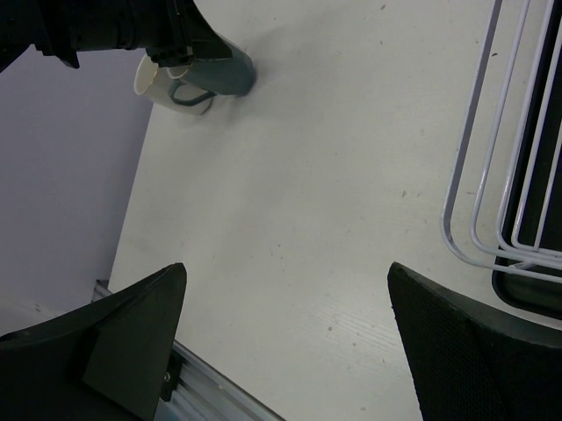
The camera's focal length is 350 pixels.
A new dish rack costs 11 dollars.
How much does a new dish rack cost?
11 dollars

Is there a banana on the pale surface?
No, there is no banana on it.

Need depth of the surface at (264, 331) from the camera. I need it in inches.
~16.9 in

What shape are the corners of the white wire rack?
Rounded

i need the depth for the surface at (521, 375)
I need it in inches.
~2.4 in

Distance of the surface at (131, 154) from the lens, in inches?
~31.8 in

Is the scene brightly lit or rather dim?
The scene is rather dim, with soft, muted light.

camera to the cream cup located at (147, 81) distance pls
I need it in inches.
~21.4 in

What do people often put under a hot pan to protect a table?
A trivet

